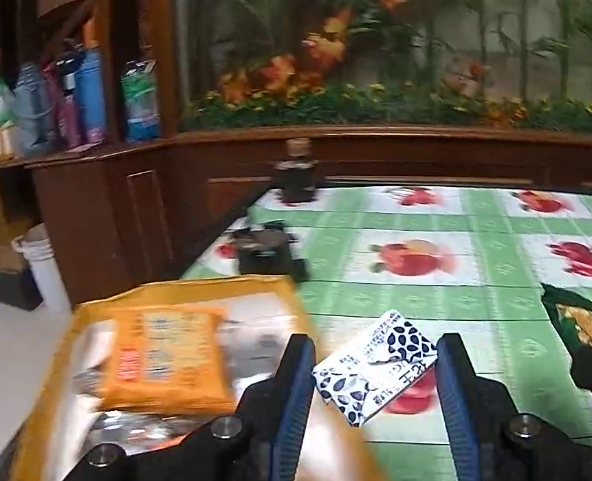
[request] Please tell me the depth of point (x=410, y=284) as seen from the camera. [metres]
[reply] 0.407 m.
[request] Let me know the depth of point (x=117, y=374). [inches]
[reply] 8.3 in.
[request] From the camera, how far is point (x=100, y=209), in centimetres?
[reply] 143.2 cm.
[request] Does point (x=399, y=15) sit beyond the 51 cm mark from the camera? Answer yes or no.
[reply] Yes.
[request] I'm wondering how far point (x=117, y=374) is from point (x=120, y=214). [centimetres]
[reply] 135.7 cm.
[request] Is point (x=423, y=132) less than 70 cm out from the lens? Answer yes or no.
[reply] No.
